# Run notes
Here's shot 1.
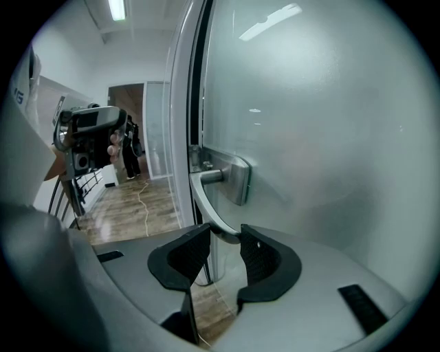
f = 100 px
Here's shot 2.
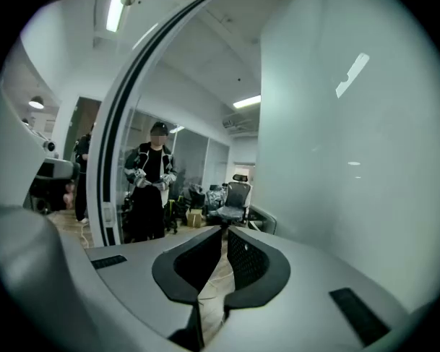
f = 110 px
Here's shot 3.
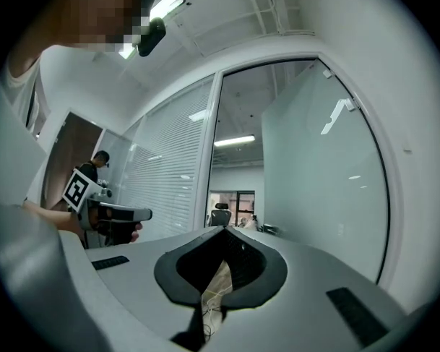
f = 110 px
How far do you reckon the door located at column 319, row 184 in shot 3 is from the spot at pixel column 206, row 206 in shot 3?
approximately 53.1 cm
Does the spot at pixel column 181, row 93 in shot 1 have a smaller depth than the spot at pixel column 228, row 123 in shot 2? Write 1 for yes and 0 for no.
1
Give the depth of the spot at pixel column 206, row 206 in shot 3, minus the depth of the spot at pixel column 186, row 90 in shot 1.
32.5 cm
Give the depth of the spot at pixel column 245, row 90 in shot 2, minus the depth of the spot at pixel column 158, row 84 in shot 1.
90.6 cm
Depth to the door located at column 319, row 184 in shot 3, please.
approximately 37.3 cm
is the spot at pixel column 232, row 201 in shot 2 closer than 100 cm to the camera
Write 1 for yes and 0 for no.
0
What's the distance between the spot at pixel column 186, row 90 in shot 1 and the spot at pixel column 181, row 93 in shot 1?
approximately 1.5 cm
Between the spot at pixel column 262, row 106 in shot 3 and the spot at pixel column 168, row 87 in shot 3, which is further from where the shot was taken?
the spot at pixel column 262, row 106 in shot 3
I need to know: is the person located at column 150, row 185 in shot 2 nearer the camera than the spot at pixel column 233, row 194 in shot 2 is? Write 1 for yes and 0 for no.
1
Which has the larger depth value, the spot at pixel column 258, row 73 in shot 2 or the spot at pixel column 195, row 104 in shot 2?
the spot at pixel column 195, row 104 in shot 2
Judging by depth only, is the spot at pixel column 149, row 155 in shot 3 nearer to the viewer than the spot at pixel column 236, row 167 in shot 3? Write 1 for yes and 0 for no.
1
